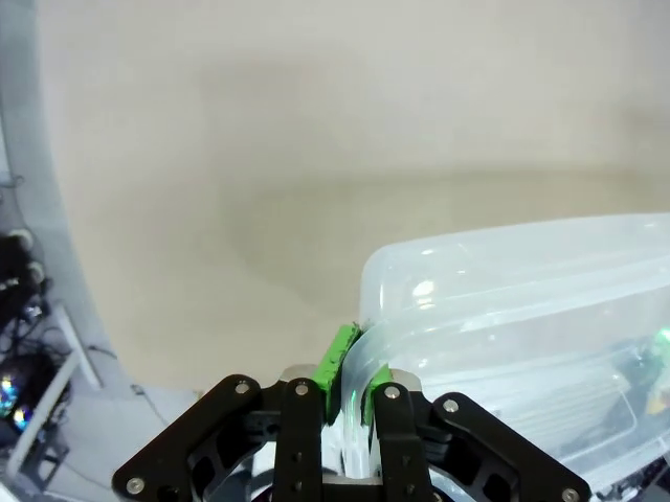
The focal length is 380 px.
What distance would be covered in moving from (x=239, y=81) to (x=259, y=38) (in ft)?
0.109

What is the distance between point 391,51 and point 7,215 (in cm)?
160.8

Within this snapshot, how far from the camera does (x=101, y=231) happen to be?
283 mm

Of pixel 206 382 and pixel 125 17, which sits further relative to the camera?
pixel 206 382

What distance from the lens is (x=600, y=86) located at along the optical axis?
0.244 meters

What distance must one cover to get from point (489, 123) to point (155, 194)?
0.862 feet

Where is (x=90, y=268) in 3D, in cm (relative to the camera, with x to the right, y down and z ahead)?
(-22.3, 1.1, 29.8)

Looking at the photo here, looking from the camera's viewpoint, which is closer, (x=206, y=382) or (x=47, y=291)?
(x=206, y=382)

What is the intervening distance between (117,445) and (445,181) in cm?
229.5

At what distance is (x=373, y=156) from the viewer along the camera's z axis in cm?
26.9

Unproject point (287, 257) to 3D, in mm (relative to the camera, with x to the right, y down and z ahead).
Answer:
(-38, 1, 303)

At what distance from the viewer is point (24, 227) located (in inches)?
44.96

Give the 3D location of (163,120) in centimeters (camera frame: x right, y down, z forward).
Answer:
(-12.5, -9.9, 24.7)

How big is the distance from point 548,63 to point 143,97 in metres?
0.308

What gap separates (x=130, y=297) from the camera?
31.4cm

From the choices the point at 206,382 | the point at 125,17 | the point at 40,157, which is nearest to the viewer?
the point at 125,17

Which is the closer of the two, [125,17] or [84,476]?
[125,17]

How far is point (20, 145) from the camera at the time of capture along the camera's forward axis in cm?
100.2

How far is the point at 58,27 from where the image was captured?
19.9cm

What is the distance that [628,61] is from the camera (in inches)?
9.09

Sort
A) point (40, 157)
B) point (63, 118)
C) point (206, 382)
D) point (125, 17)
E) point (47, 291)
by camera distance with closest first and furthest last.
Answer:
point (125, 17) < point (63, 118) < point (206, 382) < point (40, 157) < point (47, 291)

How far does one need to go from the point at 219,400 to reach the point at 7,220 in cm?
164.6

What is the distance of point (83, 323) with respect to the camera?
137.0 centimetres
